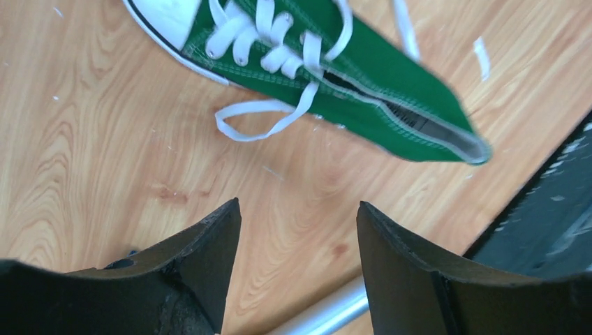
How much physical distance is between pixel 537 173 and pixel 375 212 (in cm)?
24.6

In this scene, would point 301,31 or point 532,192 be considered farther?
point 532,192

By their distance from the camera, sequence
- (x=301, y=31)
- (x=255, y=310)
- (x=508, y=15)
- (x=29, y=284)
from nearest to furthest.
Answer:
1. (x=29, y=284)
2. (x=301, y=31)
3. (x=508, y=15)
4. (x=255, y=310)

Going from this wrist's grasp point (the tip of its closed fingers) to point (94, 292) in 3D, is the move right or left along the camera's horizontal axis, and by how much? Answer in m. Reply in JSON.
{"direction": "left", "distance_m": 0.029}

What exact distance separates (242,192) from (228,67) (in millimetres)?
118

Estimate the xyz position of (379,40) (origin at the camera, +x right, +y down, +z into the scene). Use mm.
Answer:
(53, -89, 205)

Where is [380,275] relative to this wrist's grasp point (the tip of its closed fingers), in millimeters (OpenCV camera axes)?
(29, 19, -45)

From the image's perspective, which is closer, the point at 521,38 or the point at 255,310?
the point at 521,38

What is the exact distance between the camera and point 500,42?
23.7cm

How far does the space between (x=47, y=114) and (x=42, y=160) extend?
4.3 cm

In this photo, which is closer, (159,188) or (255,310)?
(159,188)

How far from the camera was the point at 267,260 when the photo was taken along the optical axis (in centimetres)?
30.3

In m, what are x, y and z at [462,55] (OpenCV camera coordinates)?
(0.129, -0.092, 0.239)

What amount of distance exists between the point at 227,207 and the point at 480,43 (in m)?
0.235

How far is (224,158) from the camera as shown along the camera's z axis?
0.264 metres

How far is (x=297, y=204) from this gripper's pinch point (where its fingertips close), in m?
0.133

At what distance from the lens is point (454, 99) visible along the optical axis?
7.86 inches

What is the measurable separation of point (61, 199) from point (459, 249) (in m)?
0.385

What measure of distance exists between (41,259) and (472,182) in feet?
1.385

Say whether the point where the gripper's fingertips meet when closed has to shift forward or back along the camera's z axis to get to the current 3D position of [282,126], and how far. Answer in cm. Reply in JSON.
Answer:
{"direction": "forward", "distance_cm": 9.8}

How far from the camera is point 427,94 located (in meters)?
0.198

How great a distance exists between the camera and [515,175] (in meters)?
0.279

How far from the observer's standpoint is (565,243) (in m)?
0.304

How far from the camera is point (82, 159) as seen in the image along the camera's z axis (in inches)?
10.20

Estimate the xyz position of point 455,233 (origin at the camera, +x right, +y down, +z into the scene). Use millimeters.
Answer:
(154, 63, 300)

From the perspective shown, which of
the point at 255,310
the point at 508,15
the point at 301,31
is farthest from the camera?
the point at 255,310

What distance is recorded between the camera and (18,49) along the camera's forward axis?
8.93 inches
